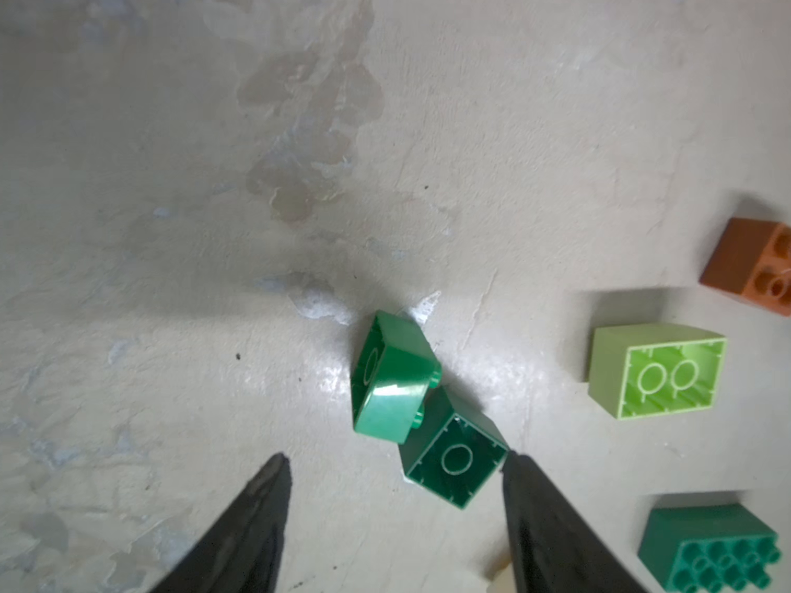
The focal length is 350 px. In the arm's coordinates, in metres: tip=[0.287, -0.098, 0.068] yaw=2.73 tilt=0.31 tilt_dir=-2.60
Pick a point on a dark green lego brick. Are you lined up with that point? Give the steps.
Dark green lego brick: pixel (711, 549)
Where the gripper would land: (393, 422)
Offset right in the picture ≈ 0.168 m
Offset up in the picture ≈ -0.101 m
Picture right, in the arm's axes = (cos(yaw), sin(yaw)) = (cos(2.73), sin(2.73)) = (-0.916, 0.400)
Picture up, in the arm's axes = (-sin(yaw), cos(yaw)) = (-0.400, -0.916)
Move = offset right · picture right + offset up · picture up = 0.168 · (-0.916, 0.400) + (-0.101) · (-0.400, -0.916) = (-0.113, 0.160) m
Goal = tip + move = (0.287, -0.098) + (-0.113, 0.160) = (0.174, 0.062) m
Length of the move = √((-0.113)² + 0.160²) = 0.196 m
Lined up (within 0.02 m)? 0.196 ≥ 0.02, so no
